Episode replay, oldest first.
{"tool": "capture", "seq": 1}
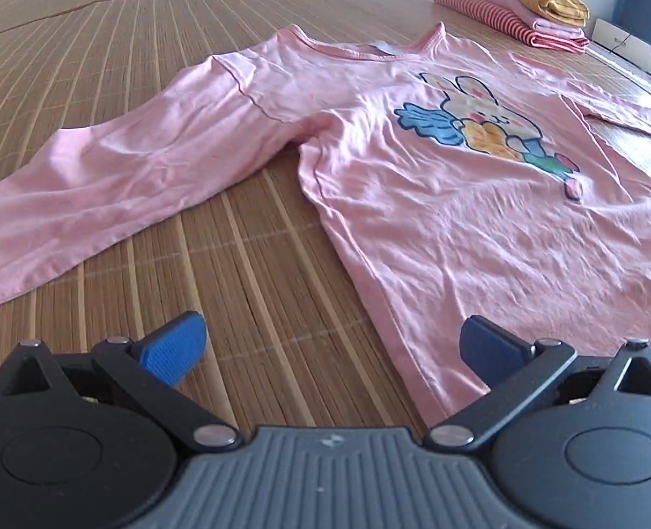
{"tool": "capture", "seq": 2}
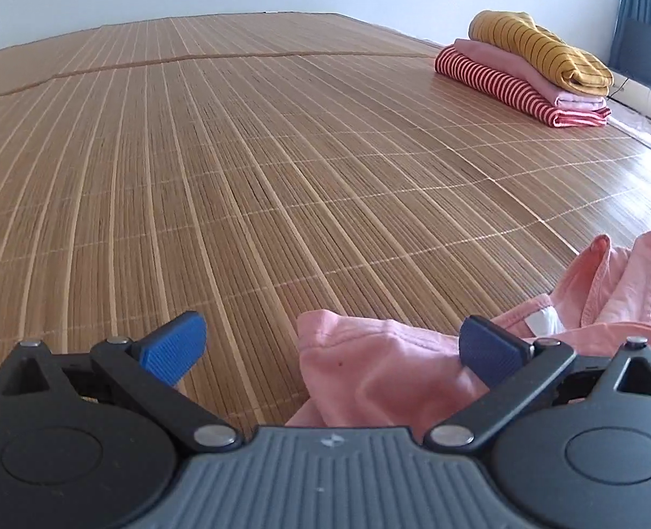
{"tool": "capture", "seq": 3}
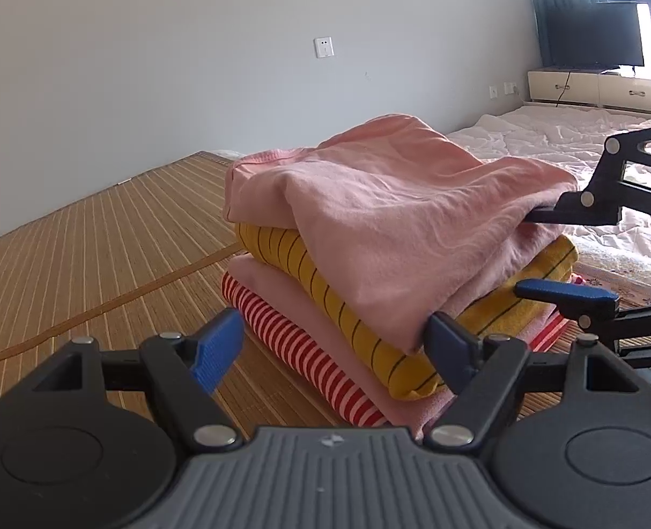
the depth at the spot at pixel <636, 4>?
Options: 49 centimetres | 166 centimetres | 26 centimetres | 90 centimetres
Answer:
166 centimetres
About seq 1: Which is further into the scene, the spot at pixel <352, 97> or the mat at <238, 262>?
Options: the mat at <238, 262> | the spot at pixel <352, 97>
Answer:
the spot at pixel <352, 97>
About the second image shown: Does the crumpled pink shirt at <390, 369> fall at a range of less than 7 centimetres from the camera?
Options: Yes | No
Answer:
No
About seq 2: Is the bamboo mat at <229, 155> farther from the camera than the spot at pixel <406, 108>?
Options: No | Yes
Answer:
No
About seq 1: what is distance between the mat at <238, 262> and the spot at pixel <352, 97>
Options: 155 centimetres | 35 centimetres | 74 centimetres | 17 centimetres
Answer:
17 centimetres
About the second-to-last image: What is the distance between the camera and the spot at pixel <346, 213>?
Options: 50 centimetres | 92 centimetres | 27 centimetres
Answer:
27 centimetres
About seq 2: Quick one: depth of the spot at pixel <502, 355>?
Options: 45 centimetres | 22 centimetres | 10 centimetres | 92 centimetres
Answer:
10 centimetres
